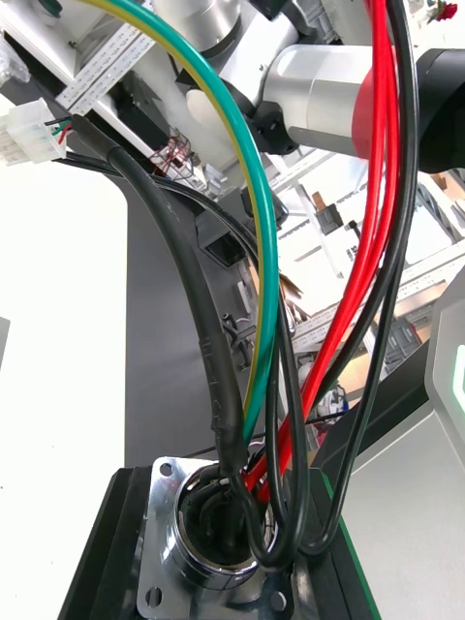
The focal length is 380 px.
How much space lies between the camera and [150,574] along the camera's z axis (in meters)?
0.08

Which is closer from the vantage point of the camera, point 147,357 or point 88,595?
point 88,595

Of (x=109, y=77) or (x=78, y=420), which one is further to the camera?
(x=109, y=77)

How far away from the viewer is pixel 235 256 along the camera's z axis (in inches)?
124.63

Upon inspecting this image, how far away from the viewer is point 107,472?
0.53 metres

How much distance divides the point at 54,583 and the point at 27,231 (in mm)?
484

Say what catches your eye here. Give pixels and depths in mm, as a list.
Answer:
- round metal socket [200, 533]: 90 mm

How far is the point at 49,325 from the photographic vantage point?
56.3 centimetres

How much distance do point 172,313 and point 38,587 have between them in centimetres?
181.4

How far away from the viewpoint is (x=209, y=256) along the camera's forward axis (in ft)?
9.70

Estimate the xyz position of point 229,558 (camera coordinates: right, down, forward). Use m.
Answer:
(0.000, 0.058, 0.087)

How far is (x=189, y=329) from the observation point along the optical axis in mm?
2259

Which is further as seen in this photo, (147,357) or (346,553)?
(147,357)

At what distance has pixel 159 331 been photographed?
2007 millimetres

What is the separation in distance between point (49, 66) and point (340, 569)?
2329 mm

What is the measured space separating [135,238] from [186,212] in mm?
828

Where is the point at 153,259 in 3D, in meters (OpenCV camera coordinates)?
(-0.450, -0.294, 2.264)

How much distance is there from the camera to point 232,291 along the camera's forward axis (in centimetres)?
302.1
